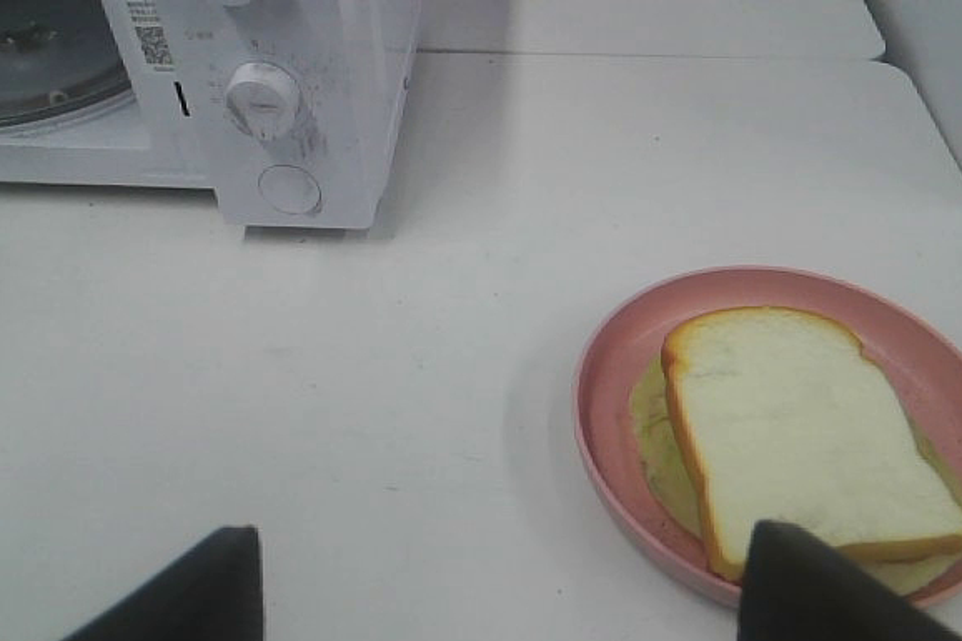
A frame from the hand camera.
> Measure the gap from the fingertips to the sandwich at x=806, y=433. Tell me briefly.
29 centimetres away.
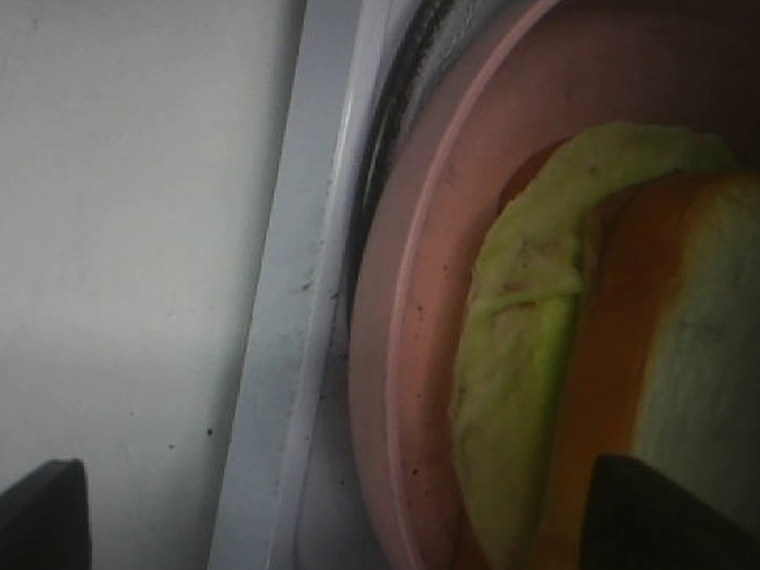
> Measure the gap from the fingertips to the microwave sill at x=284, y=436. Tell me briefly.
8 centimetres away.
